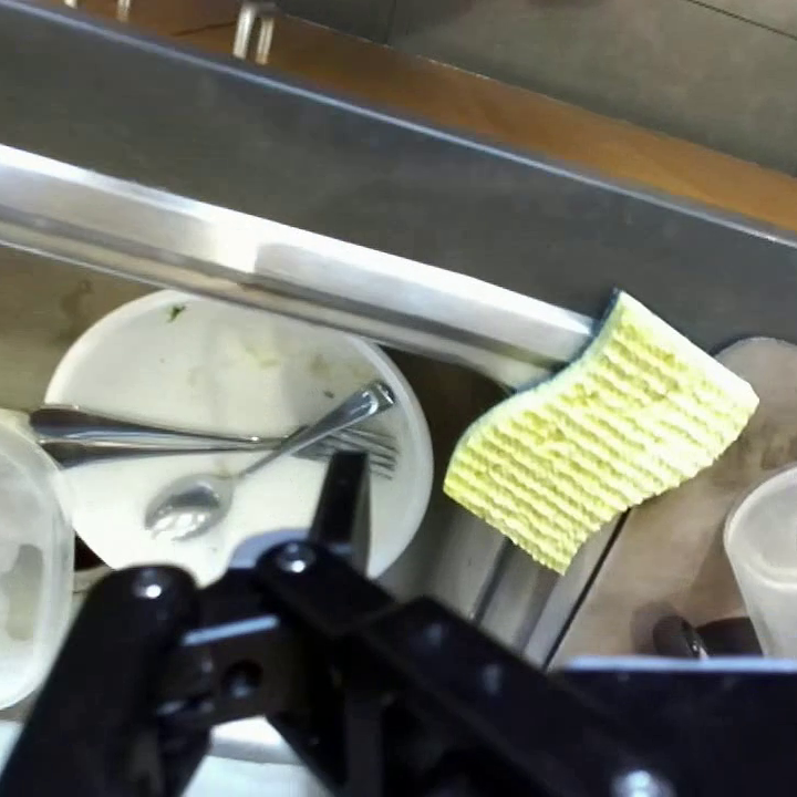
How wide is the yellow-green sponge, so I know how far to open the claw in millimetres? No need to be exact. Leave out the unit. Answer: 65
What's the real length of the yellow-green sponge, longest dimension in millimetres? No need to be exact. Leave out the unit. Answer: 113
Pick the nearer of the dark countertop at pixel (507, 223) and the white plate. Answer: dark countertop
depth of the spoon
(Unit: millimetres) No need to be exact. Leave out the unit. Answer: 470
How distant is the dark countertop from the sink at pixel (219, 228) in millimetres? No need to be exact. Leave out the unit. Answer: 104
